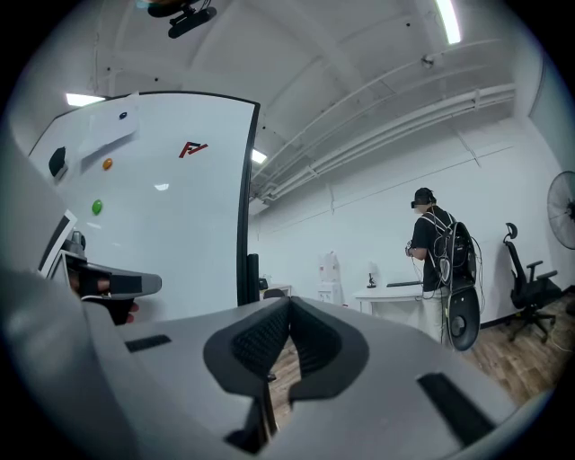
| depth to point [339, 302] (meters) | 1.97 |
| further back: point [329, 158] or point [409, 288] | point [329, 158] |
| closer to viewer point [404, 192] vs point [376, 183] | point [404, 192] |
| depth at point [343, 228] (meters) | 2.32 |
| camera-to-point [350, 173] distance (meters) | 2.37 |
